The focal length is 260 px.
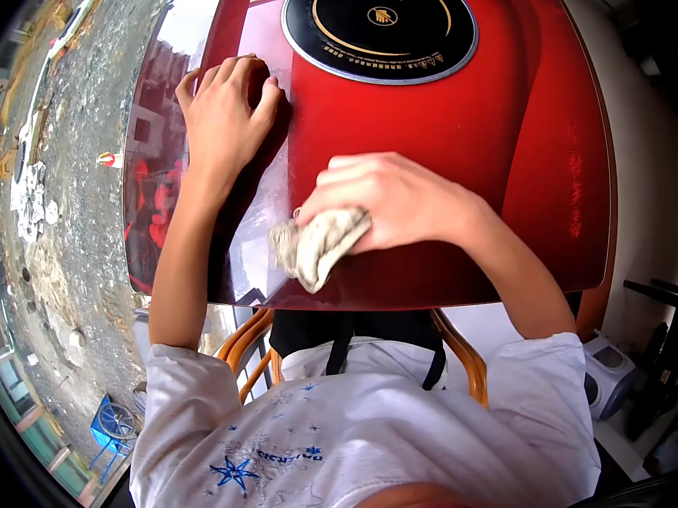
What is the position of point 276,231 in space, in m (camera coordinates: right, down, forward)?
(-0.061, -0.021, 0.250)

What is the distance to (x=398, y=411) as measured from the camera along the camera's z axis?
27.8 centimetres

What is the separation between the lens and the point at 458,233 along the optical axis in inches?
8.44

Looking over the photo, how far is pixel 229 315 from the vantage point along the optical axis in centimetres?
89.6

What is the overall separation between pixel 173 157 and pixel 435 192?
0.317 m

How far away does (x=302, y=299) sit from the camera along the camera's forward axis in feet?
1.747

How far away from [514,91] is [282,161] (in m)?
0.314

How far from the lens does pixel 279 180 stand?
276 mm

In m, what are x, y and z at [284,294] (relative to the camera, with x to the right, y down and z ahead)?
(-0.112, 0.082, 0.523)

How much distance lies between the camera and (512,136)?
25.1 centimetres

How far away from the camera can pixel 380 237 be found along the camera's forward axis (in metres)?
0.230

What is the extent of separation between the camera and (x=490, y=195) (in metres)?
0.267

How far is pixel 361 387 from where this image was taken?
0.338 m

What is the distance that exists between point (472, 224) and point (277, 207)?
7.93 inches

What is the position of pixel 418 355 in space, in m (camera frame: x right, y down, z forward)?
(0.157, 0.207, 0.481)
